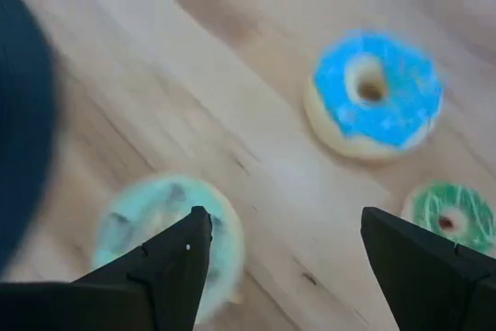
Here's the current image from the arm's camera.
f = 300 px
**Question:** Of the left or right border of the picture, which does the small green donut at column 446, row 208 sit away from?
**Answer:** left

**Question:** Which of the blue-iced donut at column 373, row 95 or the small green donut at column 446, row 208 sits with a smaller gap to the image's upper border?
**Answer:** the blue-iced donut

**Question:** Ranked by vertical place in the image, with rank 1 nearest the top edge, which of the blue-iced donut at column 373, row 95 or the small green donut at column 446, row 208 has the lower-numbered rank?
**Answer:** the blue-iced donut

